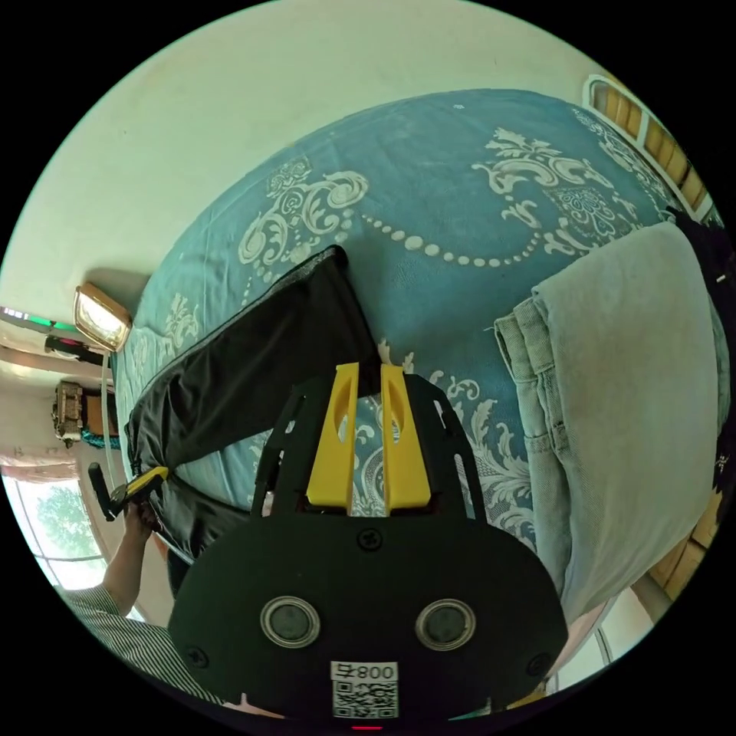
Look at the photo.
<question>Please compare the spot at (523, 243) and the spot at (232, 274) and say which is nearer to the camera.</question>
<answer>The spot at (523, 243).</answer>
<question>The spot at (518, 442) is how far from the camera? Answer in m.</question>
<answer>0.164 m.</answer>
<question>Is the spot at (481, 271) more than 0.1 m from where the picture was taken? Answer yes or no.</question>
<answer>Yes.</answer>
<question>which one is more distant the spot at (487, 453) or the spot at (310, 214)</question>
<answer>The spot at (310, 214).</answer>
